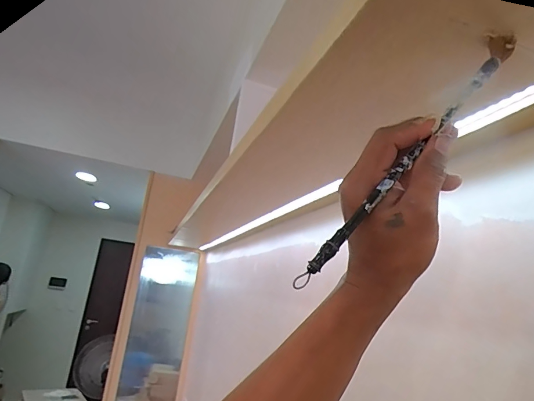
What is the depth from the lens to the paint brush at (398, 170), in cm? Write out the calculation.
Edge pixels: (508, 35), (292, 284)
Real size parallel to the image plane: about 24.9 cm
Size in the image = sqrt((508 - 292)^2 + (284 - 35)^2) = 330 px
Focal length: about 370 px
Distance from the camera = focal length * real size / size in the image = 370 * 24.9 / 330 = 27.9 cm
